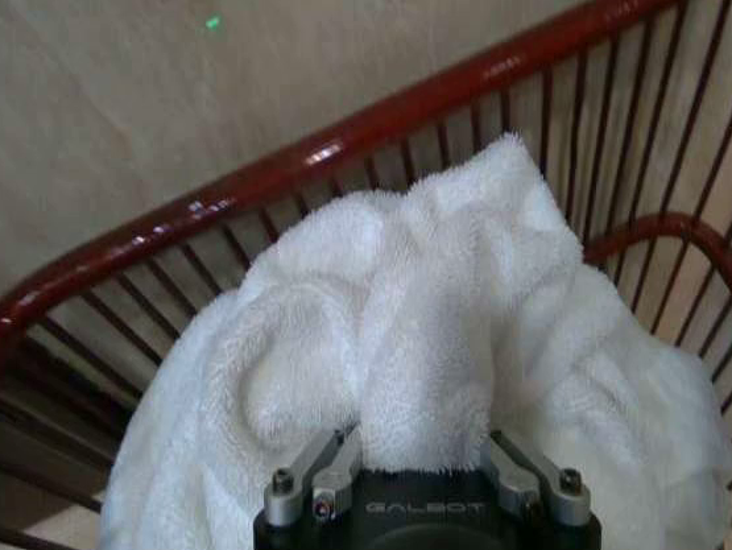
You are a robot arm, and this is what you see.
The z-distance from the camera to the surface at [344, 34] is 19.8 centimeters.
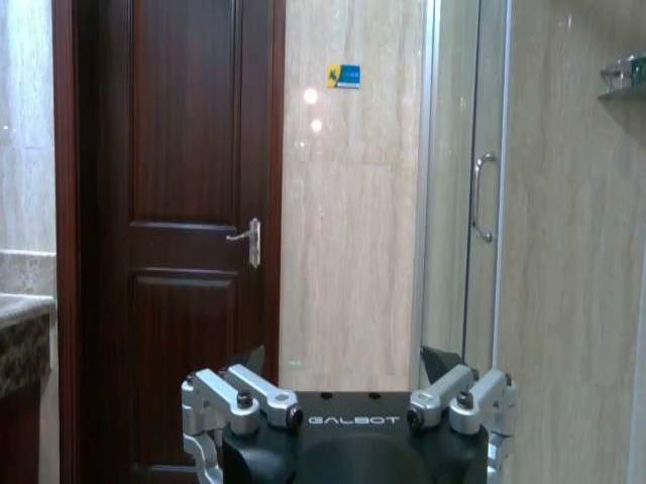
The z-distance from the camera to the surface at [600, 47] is 126.7 centimeters.
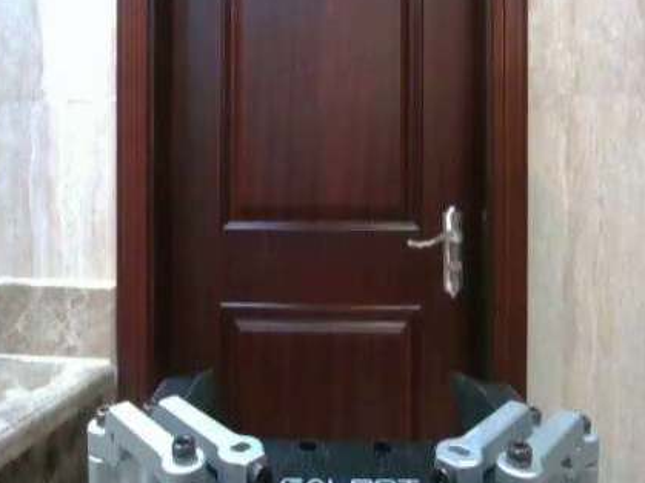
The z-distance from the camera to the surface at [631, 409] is 101.2 centimeters.
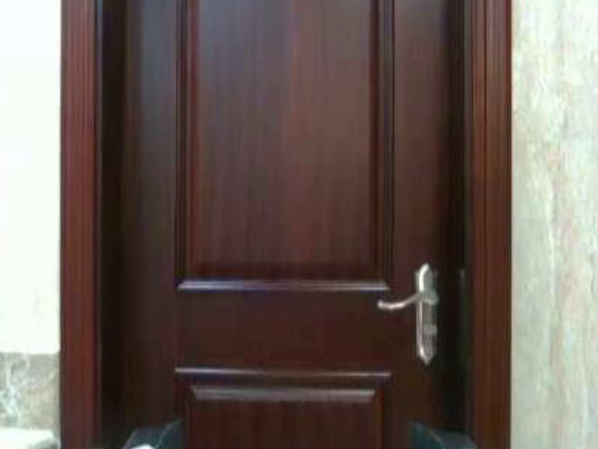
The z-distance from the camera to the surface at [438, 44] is 102.0 centimeters.
